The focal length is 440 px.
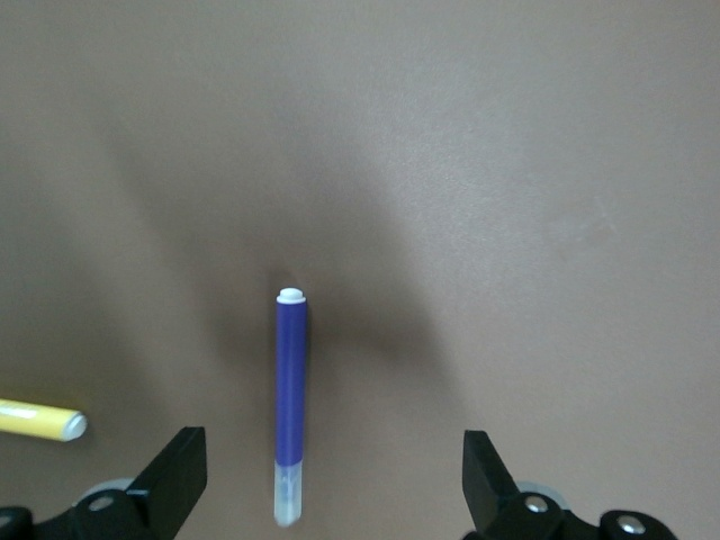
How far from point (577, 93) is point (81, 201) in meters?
0.261

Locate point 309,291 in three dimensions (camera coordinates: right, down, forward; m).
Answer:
(-0.028, 0.009, 0.232)

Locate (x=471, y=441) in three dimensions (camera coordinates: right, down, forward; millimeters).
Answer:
(35, 53, 139)

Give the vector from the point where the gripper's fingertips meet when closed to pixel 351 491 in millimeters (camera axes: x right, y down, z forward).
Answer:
(4, 61, 83)

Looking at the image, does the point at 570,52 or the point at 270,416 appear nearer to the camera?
the point at 570,52

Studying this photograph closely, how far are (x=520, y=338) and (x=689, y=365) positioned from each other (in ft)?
0.289

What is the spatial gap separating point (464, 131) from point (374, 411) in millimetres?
154

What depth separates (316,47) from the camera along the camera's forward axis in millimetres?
214

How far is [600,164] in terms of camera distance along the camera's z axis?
213mm

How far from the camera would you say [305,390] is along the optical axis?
24.0cm

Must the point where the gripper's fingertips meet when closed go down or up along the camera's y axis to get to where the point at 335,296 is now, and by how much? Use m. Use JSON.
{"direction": "up", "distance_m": 0.051}

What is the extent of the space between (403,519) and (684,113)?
0.257 m

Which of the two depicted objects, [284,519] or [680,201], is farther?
[284,519]

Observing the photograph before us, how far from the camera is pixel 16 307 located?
0.799 ft

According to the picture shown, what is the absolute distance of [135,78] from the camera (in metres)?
0.221

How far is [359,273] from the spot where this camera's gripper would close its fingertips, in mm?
91

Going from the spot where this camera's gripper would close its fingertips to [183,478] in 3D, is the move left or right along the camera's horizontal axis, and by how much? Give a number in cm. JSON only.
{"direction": "left", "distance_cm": 4.4}

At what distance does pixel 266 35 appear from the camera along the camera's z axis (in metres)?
0.215

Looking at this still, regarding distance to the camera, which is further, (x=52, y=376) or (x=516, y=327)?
(x=52, y=376)

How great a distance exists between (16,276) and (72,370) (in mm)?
61

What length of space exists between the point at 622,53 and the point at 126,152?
0.252m

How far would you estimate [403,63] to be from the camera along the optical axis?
0.213 metres

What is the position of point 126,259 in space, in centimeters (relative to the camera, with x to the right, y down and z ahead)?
(-12.9, -0.8, 23.6)

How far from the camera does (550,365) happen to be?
0.229m

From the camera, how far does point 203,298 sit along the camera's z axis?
23.6 centimetres
